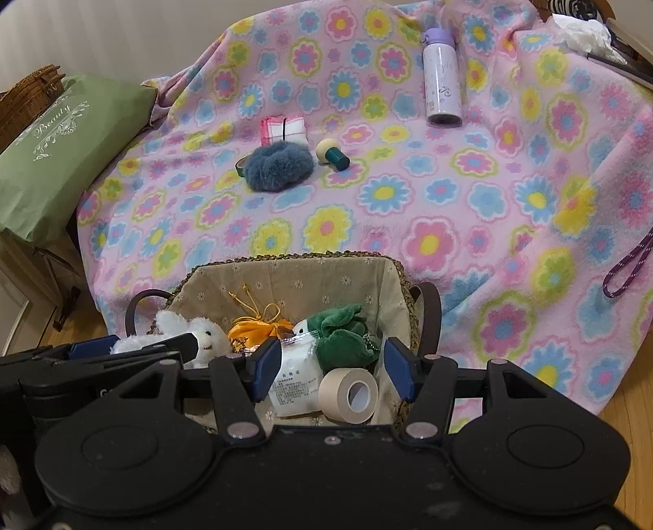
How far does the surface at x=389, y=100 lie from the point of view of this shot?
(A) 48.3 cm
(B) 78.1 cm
A

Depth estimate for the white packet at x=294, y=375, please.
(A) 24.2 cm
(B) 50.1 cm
A

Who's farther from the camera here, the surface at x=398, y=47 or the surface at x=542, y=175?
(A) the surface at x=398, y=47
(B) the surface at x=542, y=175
A

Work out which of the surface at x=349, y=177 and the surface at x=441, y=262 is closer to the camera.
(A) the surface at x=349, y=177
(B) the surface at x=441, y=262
B

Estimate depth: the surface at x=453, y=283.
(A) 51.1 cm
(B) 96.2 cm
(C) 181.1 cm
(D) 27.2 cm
D

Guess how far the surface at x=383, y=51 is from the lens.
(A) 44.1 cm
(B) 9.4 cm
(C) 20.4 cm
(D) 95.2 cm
A

